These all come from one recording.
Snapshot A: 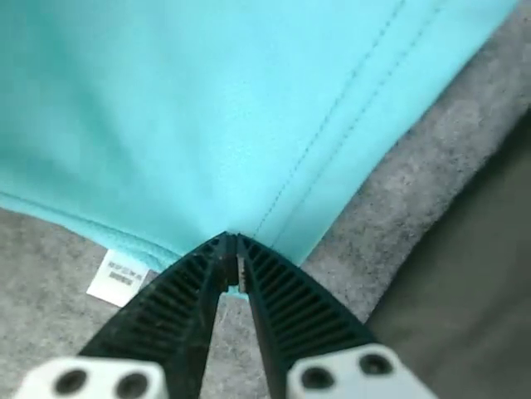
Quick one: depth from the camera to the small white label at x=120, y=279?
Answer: 6.0 inches.
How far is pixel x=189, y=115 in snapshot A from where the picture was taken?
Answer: 4.8 inches.
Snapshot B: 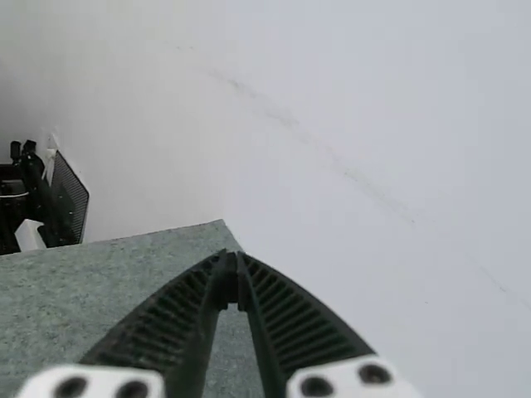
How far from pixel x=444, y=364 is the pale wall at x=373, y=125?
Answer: 8.7 inches.
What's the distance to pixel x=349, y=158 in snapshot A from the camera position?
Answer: 4.9 inches.
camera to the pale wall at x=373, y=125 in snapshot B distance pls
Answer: 13.7 inches.
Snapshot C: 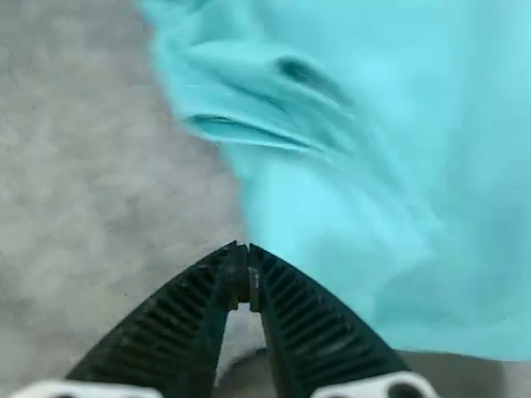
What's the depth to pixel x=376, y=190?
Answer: 6.9 inches.
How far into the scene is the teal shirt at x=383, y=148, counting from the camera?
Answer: 6.7 inches.
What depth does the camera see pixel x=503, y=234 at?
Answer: 7.1 inches.
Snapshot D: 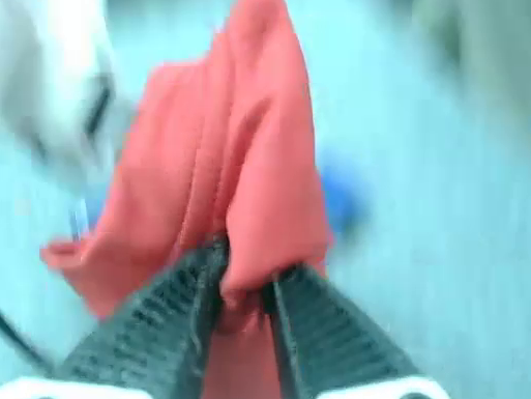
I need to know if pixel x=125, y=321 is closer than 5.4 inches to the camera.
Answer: Yes.
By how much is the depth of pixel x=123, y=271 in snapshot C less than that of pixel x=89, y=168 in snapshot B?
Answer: 26.4 inches.
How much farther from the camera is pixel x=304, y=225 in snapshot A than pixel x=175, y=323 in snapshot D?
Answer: 1.5 inches.
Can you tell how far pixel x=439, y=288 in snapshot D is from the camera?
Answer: 15.4 inches.
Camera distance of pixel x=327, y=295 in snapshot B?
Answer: 16.3 inches.
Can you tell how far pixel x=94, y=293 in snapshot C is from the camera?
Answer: 9.1 inches.
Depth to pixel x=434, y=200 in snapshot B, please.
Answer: 12.6 inches.
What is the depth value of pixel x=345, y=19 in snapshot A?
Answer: 4.3 inches.
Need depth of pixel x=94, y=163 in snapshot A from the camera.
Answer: 5.1 inches.
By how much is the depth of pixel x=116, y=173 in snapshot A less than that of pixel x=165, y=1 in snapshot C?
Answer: 1.1 inches.
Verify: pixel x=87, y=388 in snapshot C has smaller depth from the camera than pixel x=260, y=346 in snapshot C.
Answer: Yes.
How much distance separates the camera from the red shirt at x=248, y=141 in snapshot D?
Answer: 4.7 inches.
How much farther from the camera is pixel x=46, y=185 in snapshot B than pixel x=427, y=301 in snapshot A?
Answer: 37.7 inches.
